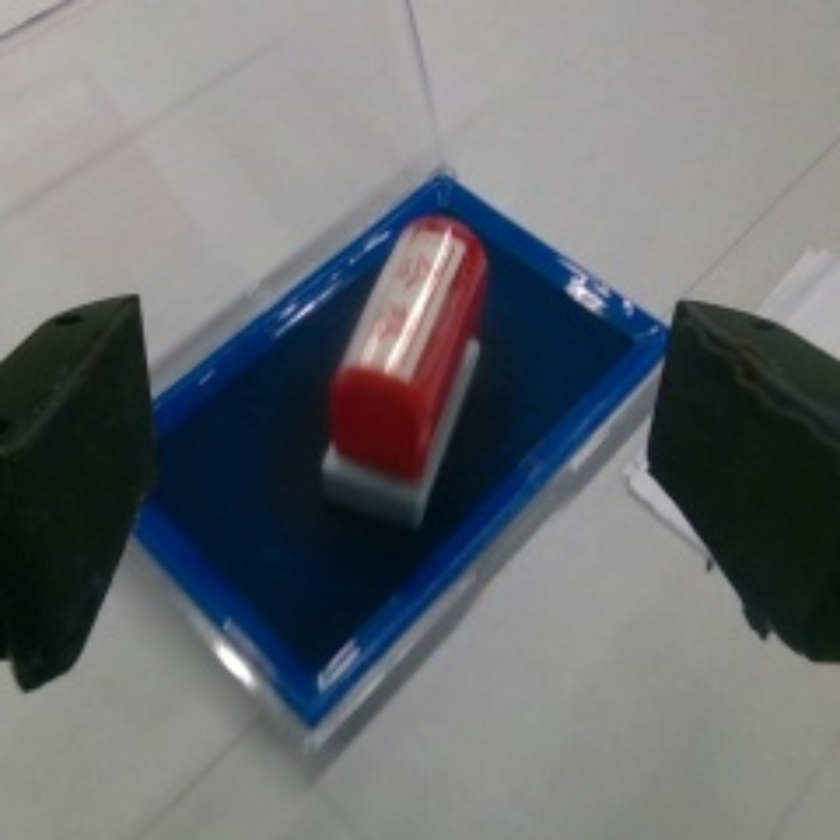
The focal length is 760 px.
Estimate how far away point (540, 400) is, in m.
0.189
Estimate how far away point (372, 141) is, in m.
0.250
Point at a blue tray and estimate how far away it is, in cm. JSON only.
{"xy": [313, 582], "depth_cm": 16.8}
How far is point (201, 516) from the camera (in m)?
0.176
